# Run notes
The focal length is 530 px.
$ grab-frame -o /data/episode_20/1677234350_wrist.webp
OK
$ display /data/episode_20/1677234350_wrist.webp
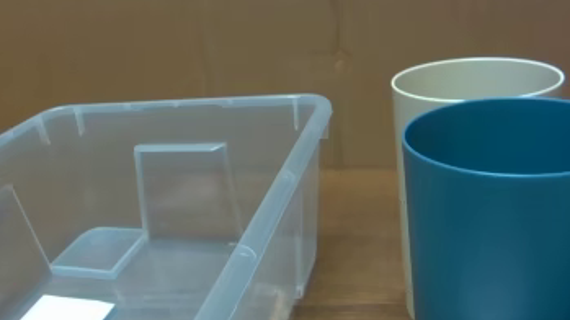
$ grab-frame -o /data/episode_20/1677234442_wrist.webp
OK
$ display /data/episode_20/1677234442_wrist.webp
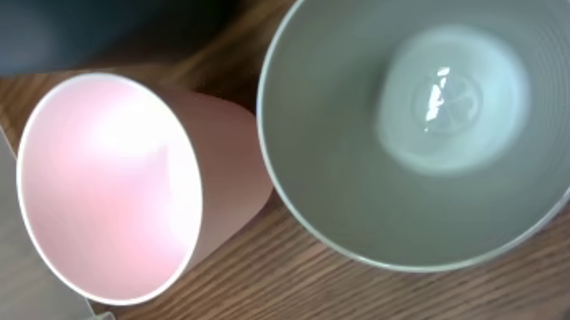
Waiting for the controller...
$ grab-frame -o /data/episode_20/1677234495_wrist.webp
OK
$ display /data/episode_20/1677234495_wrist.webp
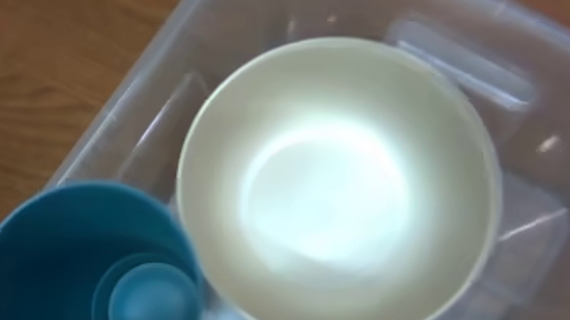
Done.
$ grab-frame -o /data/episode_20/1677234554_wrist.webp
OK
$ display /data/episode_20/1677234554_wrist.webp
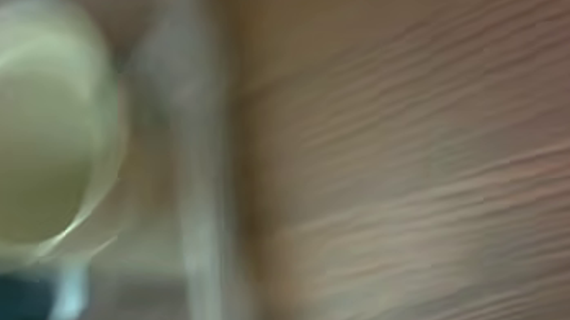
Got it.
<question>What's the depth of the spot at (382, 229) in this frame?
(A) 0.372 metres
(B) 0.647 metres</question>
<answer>(A)</answer>
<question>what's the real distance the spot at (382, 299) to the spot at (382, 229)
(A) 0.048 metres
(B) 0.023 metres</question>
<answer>(A)</answer>
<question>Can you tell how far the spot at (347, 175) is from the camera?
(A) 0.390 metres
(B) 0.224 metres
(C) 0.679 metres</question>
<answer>(A)</answer>
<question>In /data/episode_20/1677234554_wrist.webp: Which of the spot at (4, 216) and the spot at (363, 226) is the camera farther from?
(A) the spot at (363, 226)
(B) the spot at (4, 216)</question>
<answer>(A)</answer>
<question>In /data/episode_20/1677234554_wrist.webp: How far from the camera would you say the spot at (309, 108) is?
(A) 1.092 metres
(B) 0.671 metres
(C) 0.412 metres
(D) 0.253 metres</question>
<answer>(C)</answer>
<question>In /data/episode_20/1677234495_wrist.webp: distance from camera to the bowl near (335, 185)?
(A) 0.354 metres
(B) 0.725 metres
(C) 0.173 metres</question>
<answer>(A)</answer>
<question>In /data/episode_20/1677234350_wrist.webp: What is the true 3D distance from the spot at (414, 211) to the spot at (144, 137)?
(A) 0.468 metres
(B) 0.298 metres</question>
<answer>(B)</answer>
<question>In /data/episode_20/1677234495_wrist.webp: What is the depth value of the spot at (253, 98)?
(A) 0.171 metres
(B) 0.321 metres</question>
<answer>(B)</answer>
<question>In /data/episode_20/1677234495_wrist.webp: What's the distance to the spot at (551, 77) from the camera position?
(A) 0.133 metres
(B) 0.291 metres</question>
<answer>(B)</answer>
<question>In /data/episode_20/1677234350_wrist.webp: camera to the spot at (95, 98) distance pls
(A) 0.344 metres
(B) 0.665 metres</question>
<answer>(B)</answer>
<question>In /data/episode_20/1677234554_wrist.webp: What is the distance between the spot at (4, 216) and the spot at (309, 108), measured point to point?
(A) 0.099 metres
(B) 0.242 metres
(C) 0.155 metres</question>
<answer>(B)</answer>
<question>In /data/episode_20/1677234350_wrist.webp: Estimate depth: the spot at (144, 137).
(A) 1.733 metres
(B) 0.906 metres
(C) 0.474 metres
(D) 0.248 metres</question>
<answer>(C)</answer>
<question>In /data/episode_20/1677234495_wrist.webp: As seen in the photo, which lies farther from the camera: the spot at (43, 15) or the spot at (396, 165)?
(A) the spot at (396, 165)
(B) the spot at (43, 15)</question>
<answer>(B)</answer>
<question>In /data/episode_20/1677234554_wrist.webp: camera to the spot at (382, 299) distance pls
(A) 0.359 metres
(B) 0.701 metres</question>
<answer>(A)</answer>
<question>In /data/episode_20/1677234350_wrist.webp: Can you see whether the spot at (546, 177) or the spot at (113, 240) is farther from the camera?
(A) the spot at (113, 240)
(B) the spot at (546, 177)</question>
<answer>(A)</answer>
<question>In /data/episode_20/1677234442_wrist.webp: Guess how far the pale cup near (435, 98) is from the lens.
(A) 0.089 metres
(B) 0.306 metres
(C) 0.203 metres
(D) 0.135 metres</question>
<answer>(C)</answer>
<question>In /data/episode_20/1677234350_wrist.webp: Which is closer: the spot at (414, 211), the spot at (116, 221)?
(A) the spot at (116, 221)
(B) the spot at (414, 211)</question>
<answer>(B)</answer>
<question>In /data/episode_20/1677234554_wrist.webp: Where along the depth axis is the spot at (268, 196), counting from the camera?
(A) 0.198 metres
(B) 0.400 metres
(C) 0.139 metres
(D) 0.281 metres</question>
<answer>(B)</answer>
